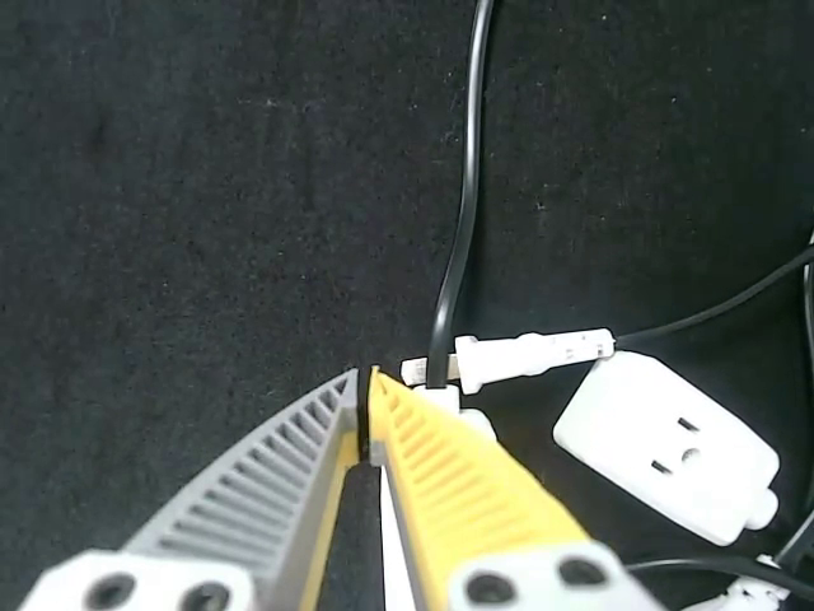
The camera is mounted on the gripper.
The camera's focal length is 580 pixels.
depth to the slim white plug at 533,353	0.142 metres
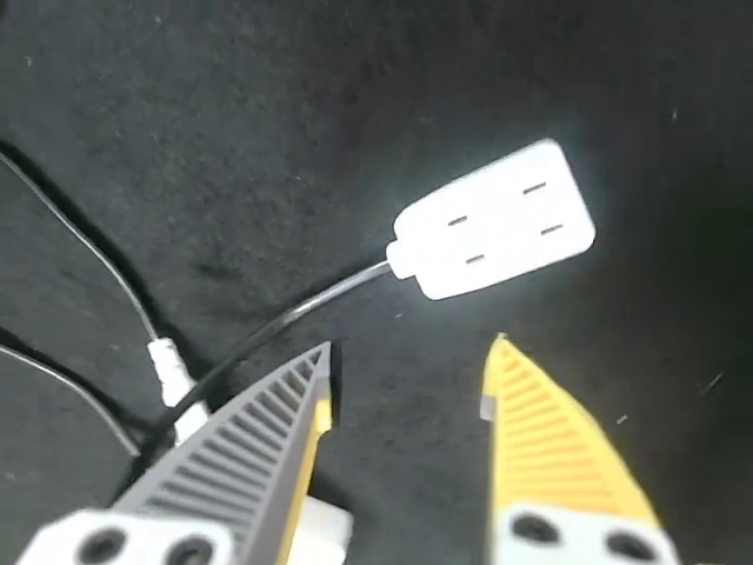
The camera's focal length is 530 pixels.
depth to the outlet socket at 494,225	0.143 metres
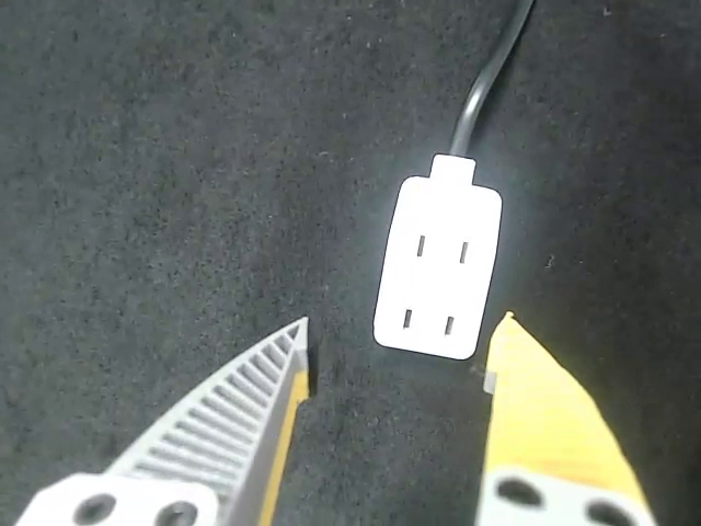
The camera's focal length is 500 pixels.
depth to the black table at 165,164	0.154 metres
